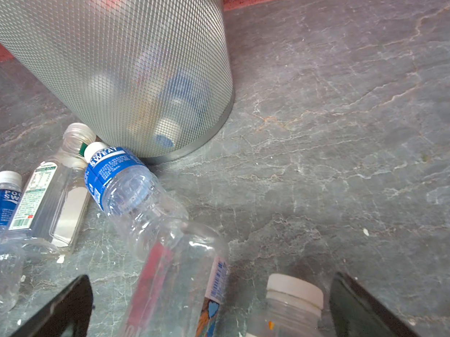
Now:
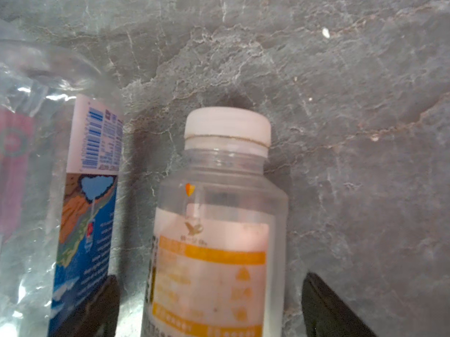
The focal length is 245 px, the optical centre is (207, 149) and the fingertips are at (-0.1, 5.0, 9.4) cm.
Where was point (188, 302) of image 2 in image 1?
out of view
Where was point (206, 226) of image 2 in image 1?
out of view
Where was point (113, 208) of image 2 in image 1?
[214, 328]
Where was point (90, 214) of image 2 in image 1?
[207, 326]
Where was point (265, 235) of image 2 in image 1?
out of view
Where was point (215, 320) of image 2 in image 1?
out of view
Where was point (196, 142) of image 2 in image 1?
[274, 295]
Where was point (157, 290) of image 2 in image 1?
out of view
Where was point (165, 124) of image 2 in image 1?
[251, 273]
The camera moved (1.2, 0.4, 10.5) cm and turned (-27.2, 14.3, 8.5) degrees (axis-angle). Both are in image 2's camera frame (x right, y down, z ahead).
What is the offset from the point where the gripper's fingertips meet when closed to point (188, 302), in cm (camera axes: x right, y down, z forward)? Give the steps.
In image 1: out of view, so can't triangulate
Estimated depth: about 8.2 cm
Right of the camera: about -0.6 cm
Down from the camera: about 4.9 cm
Offset = (right, down, depth) - fingertips = (-0.6, 4.9, 8.2) - (-0.1, 5.0, 9.4) = (-0.5, -0.1, -1.2) cm
Between the fingers? yes
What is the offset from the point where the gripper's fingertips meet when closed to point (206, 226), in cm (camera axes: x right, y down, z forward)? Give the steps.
In image 1: out of view, so can't triangulate
Estimated depth: about 8.5 cm
Right of the camera: about 0.0 cm
Down from the camera: about 2.5 cm
Offset = (right, down, depth) - fingertips = (0.0, 2.5, 8.5) - (-0.1, 5.0, 9.4) = (0.1, -2.5, -0.9) cm
Between the fingers? no
